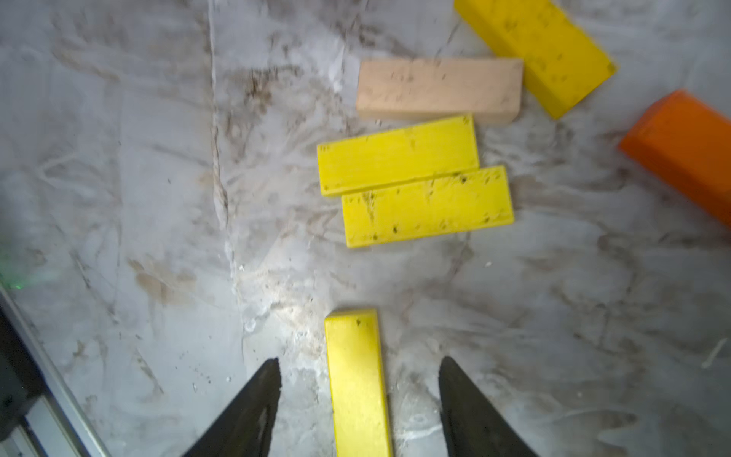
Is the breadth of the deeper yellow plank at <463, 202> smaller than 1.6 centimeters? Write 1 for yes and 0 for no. 0
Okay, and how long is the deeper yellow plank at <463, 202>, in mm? Physically, the deeper yellow plank at <463, 202> is about 89 millimeters in length.
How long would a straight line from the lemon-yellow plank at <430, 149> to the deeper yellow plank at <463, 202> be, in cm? The lemon-yellow plank at <430, 149> and the deeper yellow plank at <463, 202> sit about 3.3 centimeters from each other.
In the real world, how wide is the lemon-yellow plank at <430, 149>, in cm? The span of the lemon-yellow plank at <430, 149> from edge to edge is 2.9 centimeters.
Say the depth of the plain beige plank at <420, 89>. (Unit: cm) The estimated depth of the plain beige plank at <420, 89> from the camera is 14.7 centimeters.
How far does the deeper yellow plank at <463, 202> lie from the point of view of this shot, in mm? The deeper yellow plank at <463, 202> appears at a camera distance of 137 millimeters.
